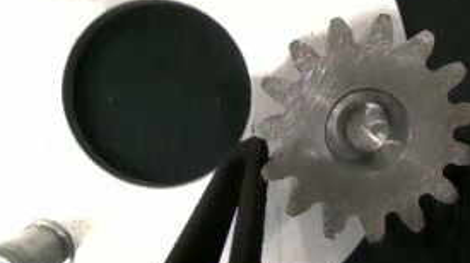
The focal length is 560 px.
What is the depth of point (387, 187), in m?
0.108
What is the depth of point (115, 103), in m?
0.153
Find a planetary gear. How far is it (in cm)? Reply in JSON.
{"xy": [363, 130], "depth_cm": 10.9}
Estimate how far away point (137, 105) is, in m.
0.153
